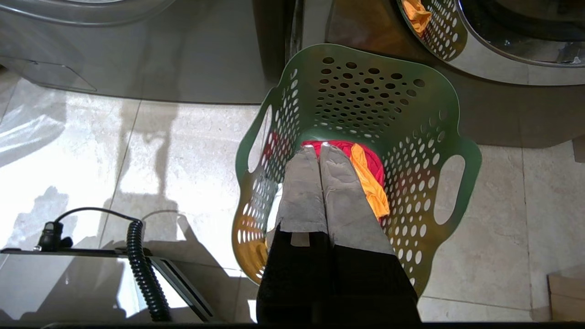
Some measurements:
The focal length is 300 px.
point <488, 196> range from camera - 74 cm
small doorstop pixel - no small doorstop in this image
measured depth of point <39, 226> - 69 cm
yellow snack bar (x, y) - not in the image
